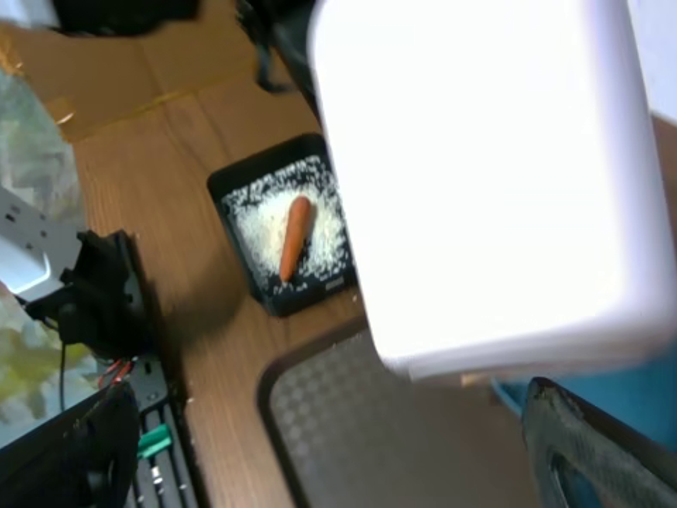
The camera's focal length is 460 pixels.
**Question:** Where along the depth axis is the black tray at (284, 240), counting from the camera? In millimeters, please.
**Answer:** 592 mm

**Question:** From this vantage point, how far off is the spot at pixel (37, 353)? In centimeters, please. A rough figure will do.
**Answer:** 122 cm

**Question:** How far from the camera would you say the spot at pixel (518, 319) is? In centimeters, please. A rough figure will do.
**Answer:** 9 cm

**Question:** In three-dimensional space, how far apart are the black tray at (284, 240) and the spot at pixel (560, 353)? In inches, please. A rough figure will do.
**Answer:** 20 in

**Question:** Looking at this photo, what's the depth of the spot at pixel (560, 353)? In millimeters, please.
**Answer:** 87 mm

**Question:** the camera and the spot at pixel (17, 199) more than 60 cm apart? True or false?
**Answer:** False

